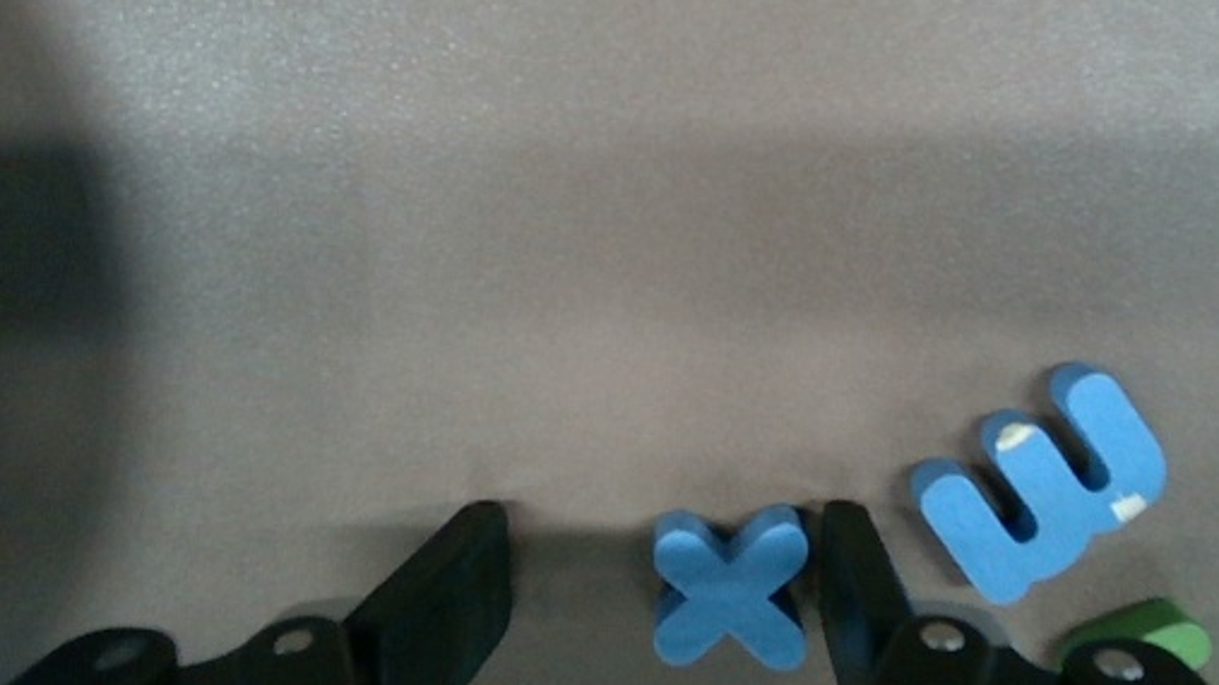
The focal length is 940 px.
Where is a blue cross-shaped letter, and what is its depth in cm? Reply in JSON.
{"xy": [724, 582], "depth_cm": 14.5}
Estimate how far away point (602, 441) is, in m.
0.15
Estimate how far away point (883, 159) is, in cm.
14.7
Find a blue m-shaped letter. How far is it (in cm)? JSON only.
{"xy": [1073, 505], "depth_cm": 14.6}
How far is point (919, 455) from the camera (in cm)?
15.1
